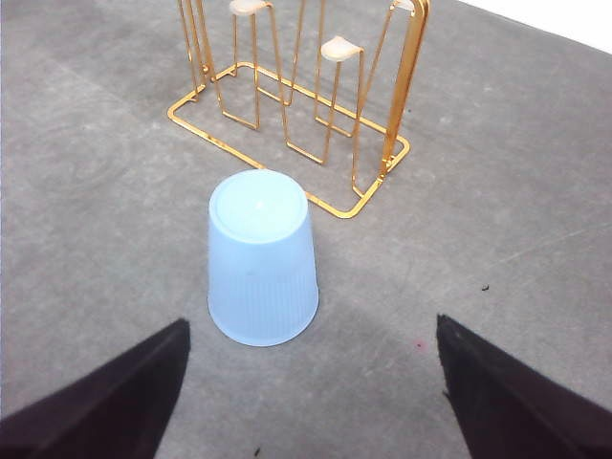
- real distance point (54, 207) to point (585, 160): 0.514 metres
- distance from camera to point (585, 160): 0.453 metres
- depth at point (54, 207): 0.371 metres
